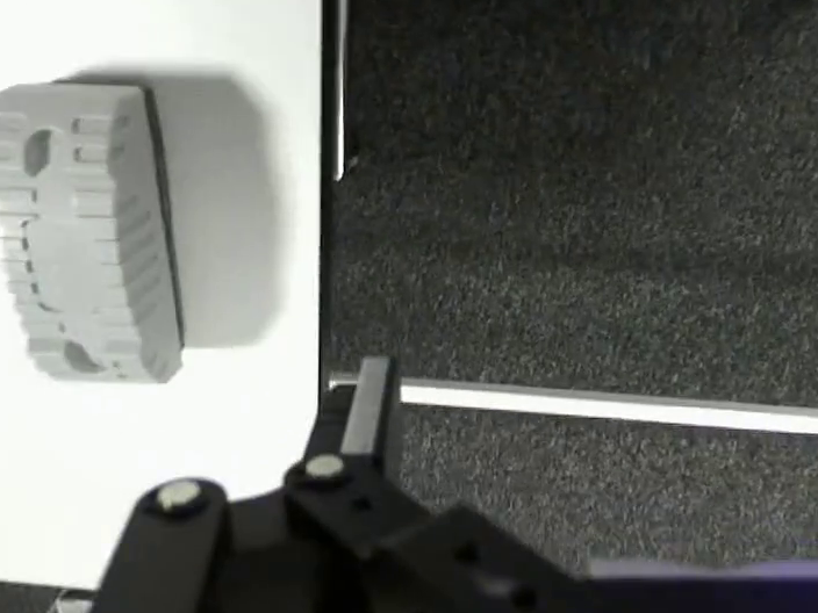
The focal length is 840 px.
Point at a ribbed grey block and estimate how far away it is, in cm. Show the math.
Location: (78, 228)
Edge pixels: (62, 82), (104, 381)
Size in the image = √((104 − 62)² + (381 − 82)²) = 302 px
Real size ≈ 12.6 cm
Distance = focal length × real size ÷ size in the image = 840 × 12.6 ÷ 302 = 35.0 cm
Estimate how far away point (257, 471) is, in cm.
44.7
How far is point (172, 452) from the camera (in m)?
0.45
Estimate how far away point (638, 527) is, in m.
1.38
